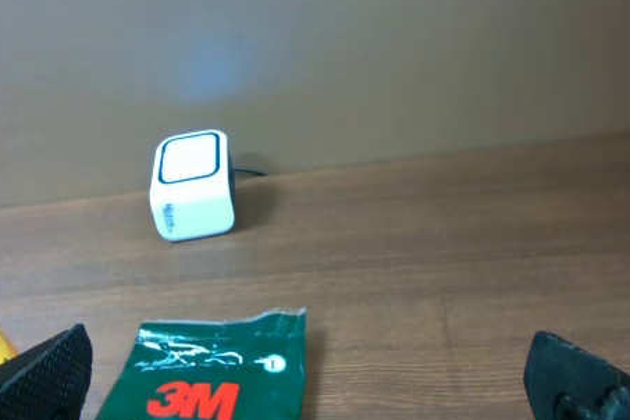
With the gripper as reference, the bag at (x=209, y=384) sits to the left.
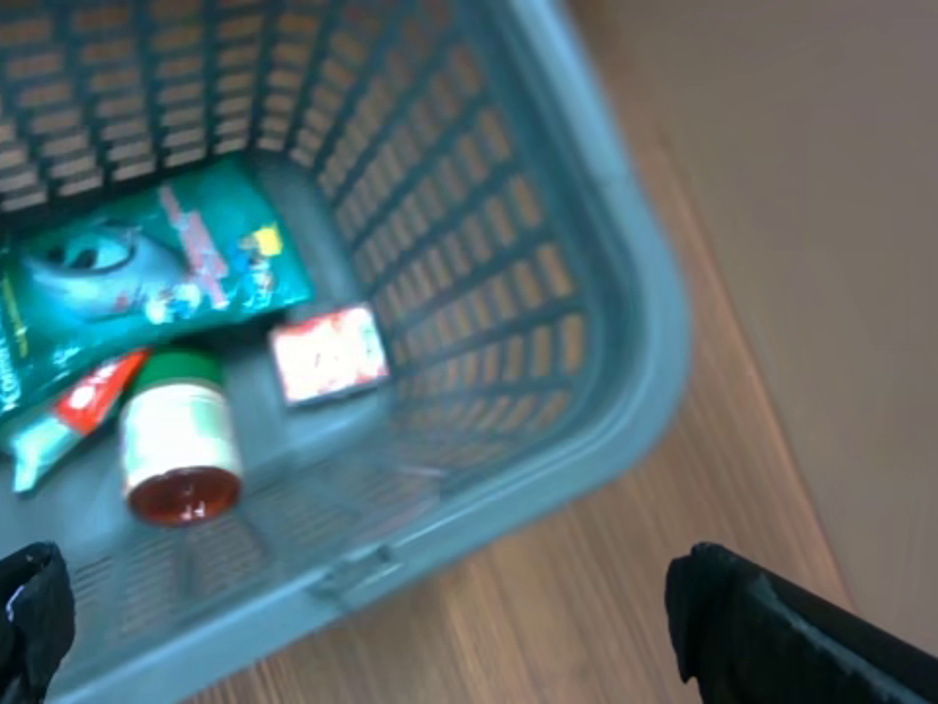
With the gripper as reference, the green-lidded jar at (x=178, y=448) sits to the left.
